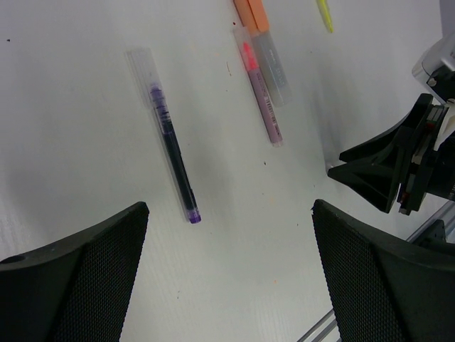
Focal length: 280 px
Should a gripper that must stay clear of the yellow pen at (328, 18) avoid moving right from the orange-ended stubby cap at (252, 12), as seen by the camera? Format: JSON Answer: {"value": "yes"}
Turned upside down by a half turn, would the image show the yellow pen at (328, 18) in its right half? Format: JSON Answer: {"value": "no"}
